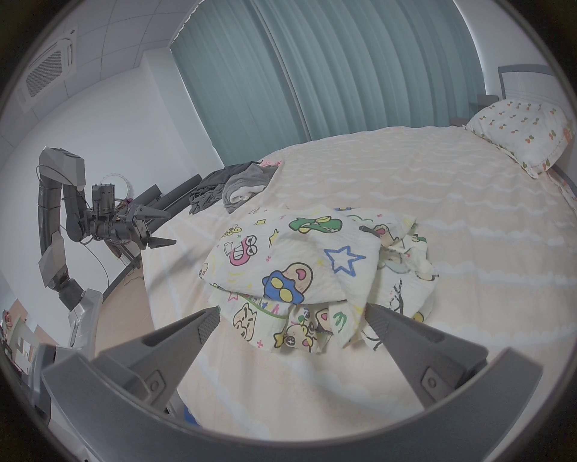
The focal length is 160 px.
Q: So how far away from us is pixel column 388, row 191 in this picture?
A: About 28.0 cm from the camera.
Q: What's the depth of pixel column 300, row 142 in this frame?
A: Estimated at 153.6 cm.
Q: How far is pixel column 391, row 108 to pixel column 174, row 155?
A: Approximately 267.0 cm.
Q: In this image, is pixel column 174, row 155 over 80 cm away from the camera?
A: Yes
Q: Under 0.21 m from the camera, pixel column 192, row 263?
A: No
